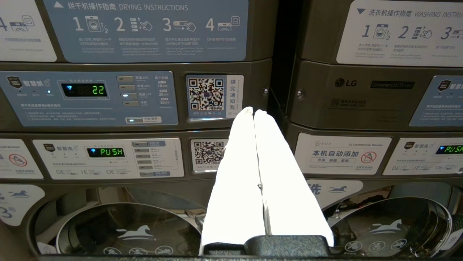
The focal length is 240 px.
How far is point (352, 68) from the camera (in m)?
0.408
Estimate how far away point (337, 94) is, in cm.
43.7
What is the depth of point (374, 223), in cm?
69.3
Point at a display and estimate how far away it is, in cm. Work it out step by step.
Location: (76, 90)
Endpoints: (63, 90), (105, 89)
Size in the image = √((105 − 63)² + (90 − 89)²) = 42 px
Real size ≈ 7.2 cm
Depth = focal length × real size ÷ size in the image = 240 × 7.2 ÷ 42 = 41.1 cm
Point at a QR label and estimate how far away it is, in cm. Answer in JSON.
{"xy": [208, 147], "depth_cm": 49.6}
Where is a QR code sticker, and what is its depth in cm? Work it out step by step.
Location: (204, 88)
Endpoints: (189, 94), (223, 94)
Size in the image = 223 − 189 = 34 px
Real size ≈ 6.0 cm
Depth = focal length × real size ÷ size in the image = 240 × 6.0 ÷ 34 = 42.4 cm
